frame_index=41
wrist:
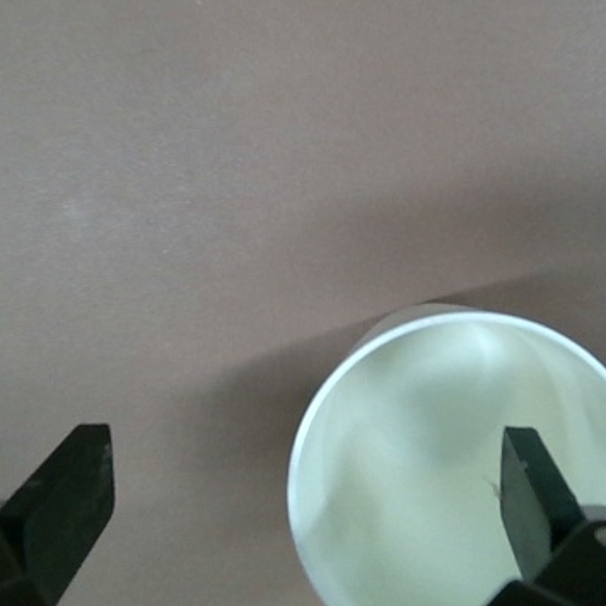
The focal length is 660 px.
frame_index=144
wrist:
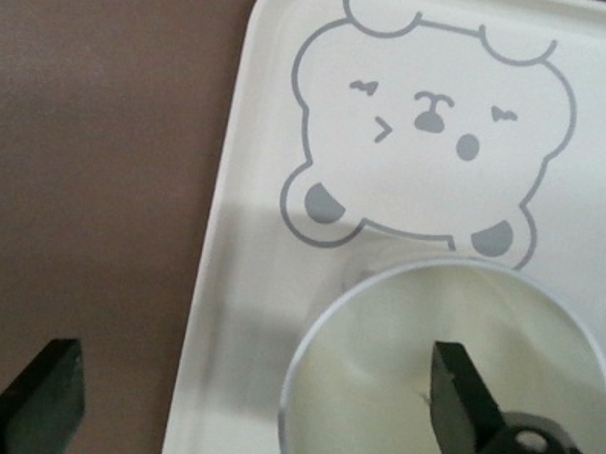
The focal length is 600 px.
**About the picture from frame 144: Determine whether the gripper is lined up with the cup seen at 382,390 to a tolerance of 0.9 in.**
no

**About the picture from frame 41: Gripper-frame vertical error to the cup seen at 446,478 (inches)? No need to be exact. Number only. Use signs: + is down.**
1

